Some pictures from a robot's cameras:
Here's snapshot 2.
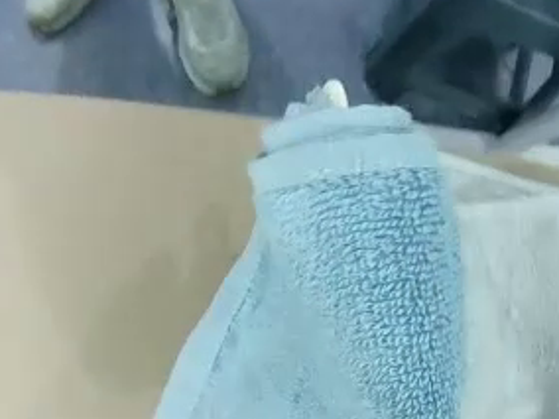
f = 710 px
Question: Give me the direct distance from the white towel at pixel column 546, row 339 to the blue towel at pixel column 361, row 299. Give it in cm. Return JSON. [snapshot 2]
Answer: {"estimate_cm": 24.4}

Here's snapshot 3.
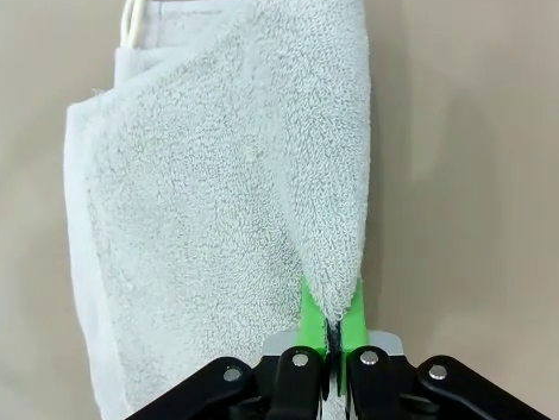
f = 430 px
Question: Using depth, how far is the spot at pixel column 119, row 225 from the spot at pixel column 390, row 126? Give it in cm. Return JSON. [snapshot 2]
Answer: {"estimate_cm": 23.8}

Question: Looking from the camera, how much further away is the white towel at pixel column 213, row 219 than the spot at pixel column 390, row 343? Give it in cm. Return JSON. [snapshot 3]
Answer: {"estimate_cm": 5.7}

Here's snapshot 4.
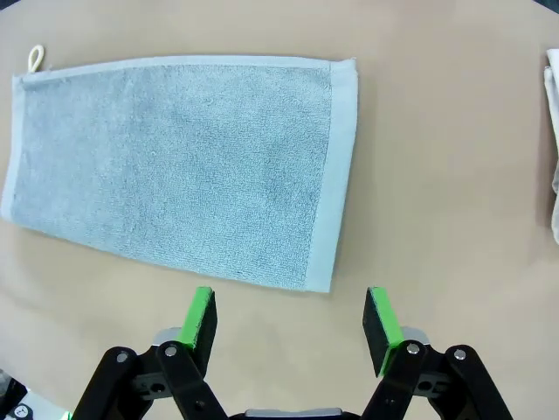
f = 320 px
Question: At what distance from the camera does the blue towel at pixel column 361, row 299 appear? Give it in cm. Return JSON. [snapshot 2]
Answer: {"estimate_cm": 13.1}

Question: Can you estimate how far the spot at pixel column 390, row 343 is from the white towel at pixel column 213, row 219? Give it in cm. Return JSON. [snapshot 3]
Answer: {"estimate_cm": 8.7}

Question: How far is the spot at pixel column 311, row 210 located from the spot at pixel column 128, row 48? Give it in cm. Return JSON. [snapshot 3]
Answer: {"estimate_cm": 15.0}

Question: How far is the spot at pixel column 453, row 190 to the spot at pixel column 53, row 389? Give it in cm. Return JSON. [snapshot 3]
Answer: {"estimate_cm": 28.1}

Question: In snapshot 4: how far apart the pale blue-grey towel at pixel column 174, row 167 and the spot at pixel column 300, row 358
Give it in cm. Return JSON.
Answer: {"estimate_cm": 19.7}

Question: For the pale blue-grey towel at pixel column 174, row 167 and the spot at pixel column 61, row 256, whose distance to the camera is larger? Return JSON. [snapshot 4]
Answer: {"estimate": "spot at pixel column 61, row 256"}

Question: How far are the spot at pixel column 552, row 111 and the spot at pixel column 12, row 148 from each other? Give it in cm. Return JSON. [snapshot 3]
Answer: {"estimate_cm": 31.6}

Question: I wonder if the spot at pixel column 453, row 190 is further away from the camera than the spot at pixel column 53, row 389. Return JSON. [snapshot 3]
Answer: {"estimate": false}

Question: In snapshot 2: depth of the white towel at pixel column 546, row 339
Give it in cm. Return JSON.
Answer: {"estimate_cm": 33.9}

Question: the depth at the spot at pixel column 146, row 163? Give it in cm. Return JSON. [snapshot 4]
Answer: {"estimate_cm": 24.7}

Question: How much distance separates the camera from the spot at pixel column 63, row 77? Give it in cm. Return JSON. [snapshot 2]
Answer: {"estimate_cm": 125.9}

